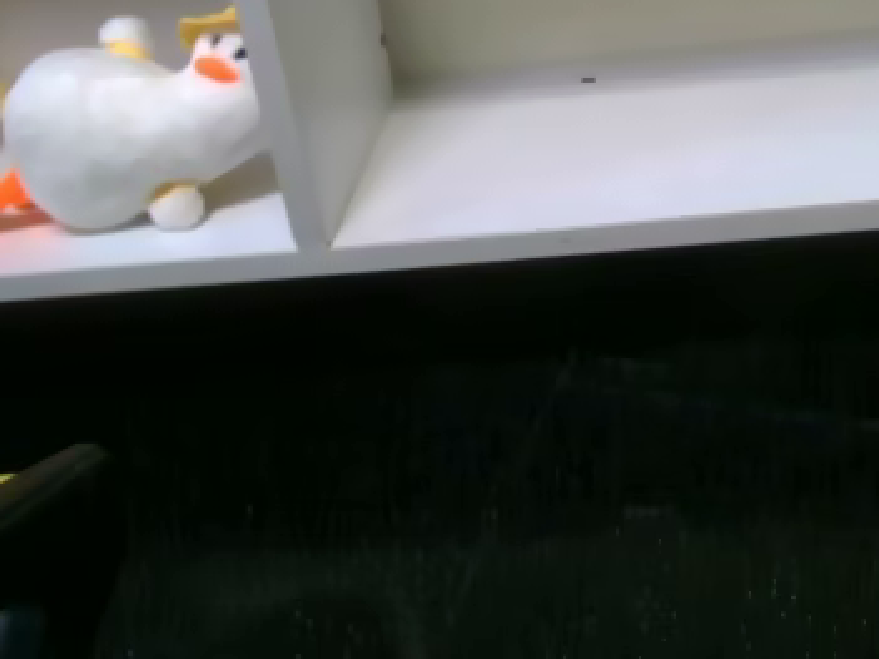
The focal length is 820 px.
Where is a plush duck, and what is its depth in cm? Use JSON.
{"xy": [128, 131], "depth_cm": 31.8}
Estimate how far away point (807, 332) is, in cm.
37.7
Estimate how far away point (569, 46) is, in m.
0.460
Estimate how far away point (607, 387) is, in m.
0.360
